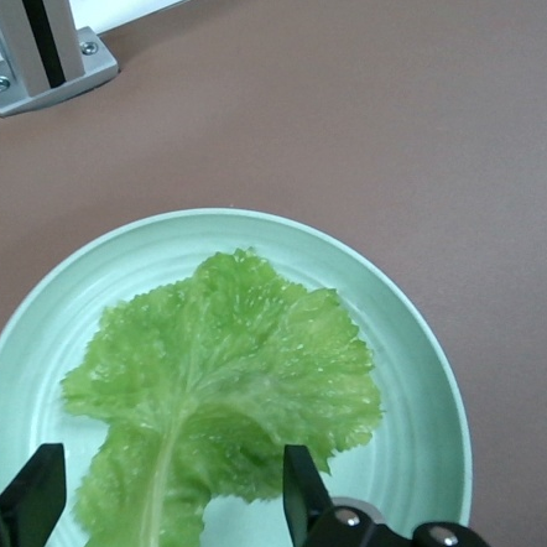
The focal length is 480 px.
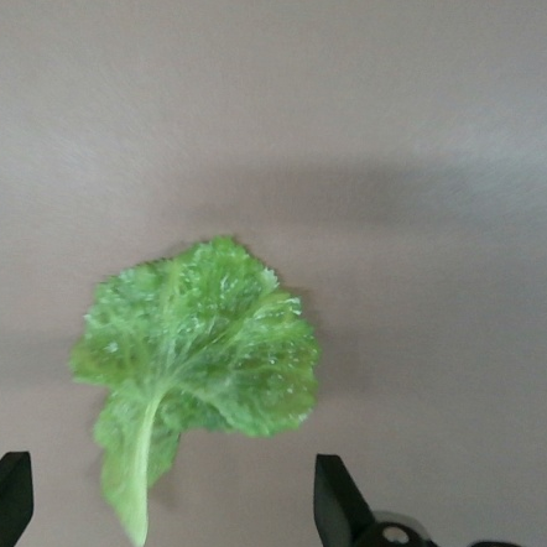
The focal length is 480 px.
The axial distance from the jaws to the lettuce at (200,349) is 9.1 centimeters.
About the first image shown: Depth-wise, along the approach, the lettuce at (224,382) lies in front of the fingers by 3.1 centimeters.
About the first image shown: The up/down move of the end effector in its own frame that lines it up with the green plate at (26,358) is 3.3 centimeters up.
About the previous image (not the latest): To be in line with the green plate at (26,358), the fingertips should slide 6.6 centimeters to the left.
